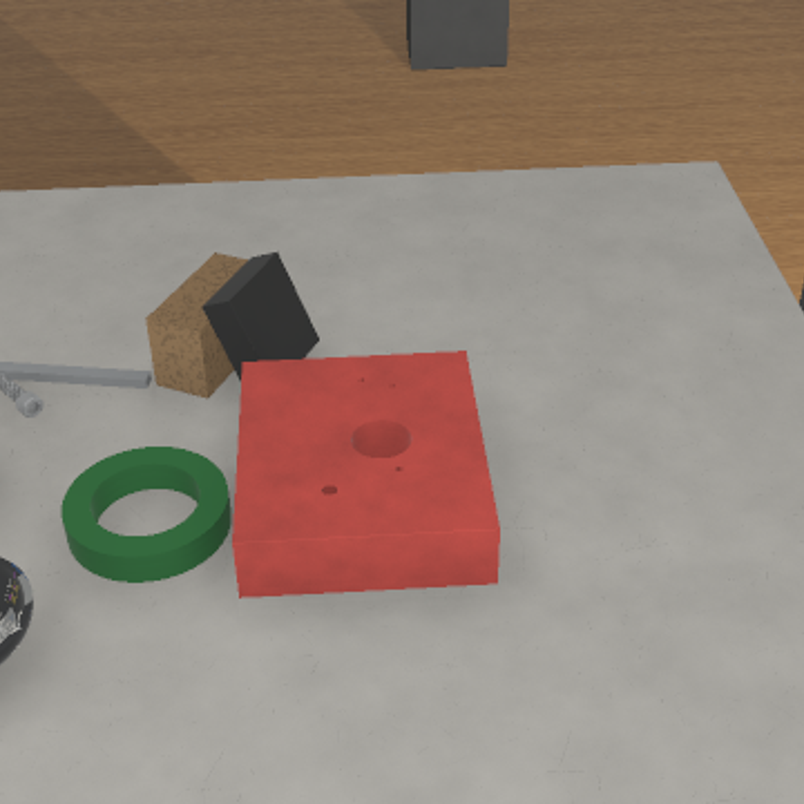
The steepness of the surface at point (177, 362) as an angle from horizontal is 90°.
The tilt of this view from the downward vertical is 53°.
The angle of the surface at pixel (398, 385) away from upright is 90°.
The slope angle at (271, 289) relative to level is 66°.
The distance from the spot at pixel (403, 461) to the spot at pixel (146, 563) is 7 inches.
